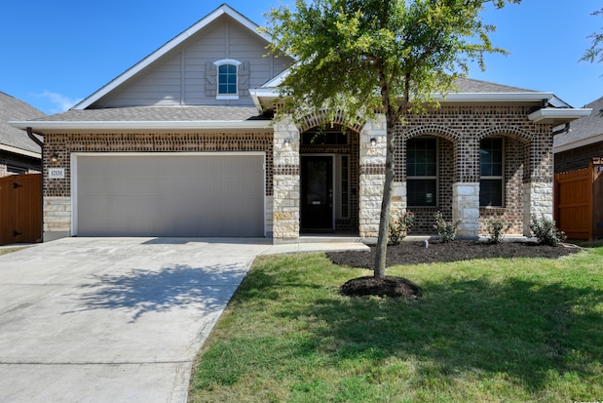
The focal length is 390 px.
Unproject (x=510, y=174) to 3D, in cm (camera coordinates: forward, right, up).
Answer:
(1105, 590, 77)

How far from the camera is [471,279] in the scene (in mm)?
5954

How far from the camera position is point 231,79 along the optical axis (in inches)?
510

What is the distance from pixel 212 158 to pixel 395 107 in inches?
277

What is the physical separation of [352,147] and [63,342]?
962 cm

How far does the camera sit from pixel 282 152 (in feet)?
32.4

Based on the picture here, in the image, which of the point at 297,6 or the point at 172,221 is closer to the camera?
the point at 297,6

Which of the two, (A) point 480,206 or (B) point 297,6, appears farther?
(A) point 480,206

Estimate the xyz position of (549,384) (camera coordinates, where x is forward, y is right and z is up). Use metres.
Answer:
(2.93, 1.86, -1.37)

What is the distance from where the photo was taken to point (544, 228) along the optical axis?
8935 millimetres

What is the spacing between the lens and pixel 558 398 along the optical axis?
9.02 ft

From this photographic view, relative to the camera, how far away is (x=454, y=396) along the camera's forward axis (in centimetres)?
278

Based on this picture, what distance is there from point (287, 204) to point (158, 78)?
6.73m

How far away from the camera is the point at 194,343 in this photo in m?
3.97

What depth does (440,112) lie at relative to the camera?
32.8ft

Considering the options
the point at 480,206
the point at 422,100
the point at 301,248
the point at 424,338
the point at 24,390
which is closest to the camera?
the point at 24,390

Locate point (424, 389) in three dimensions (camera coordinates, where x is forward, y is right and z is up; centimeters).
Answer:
(288, 91, -139)

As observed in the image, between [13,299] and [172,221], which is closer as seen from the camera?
[13,299]

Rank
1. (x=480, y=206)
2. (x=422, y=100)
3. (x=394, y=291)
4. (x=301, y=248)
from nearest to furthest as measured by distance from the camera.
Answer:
1. (x=394, y=291)
2. (x=422, y=100)
3. (x=301, y=248)
4. (x=480, y=206)

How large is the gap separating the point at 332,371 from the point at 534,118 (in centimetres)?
930

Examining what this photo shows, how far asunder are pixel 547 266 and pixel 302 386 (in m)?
5.61

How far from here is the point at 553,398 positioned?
2754 mm

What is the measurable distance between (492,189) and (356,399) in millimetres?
9980
